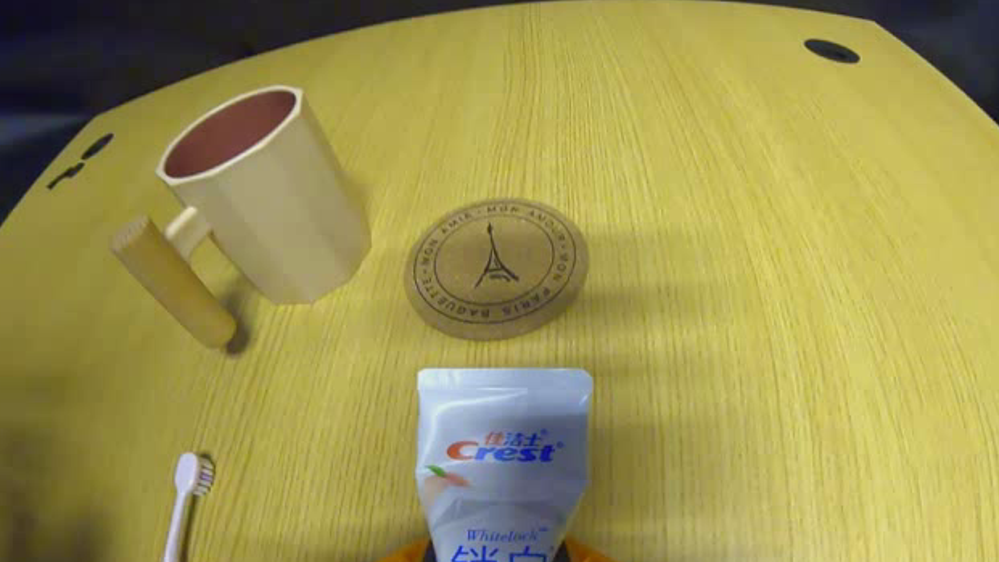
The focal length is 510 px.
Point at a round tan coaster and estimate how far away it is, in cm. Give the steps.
Position in the image: (499, 261)
Edges: (407, 268), (586, 268)
Span in pixels = 586 - 407 = 179 px
Real span ≈ 9.0 cm
Depth = focal length × real span / span in pixels = 510 × 9.0 / 179 = 25.6 cm
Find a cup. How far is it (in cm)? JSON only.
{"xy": [250, 165], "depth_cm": 19.3}
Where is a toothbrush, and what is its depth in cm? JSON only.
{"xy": [192, 467], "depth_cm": 20.6}
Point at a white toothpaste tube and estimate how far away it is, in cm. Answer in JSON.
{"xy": [499, 414], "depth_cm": 13.6}
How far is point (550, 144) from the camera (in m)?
0.308
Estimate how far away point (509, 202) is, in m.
0.279
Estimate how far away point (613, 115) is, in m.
0.316
